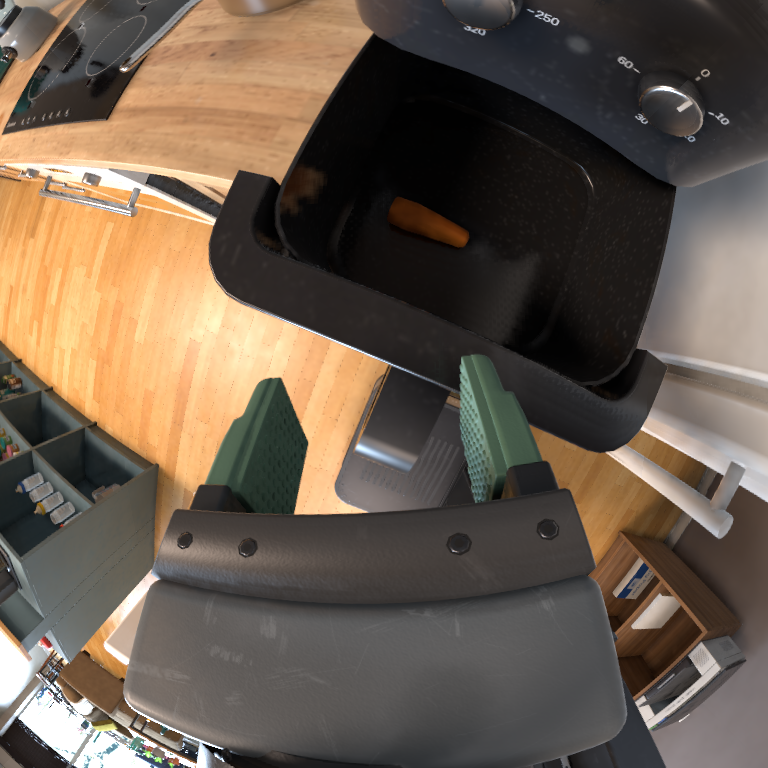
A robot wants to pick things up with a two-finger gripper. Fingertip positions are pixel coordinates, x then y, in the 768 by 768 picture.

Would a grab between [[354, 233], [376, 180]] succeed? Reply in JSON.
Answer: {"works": false, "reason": "misses"}

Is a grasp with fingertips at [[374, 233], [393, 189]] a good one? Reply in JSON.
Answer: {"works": false, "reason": "slips"}

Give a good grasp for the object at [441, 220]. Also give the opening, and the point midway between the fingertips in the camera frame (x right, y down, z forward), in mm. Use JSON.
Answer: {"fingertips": [[420, 249], [437, 203]], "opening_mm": 45, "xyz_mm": [38, -135, 264]}

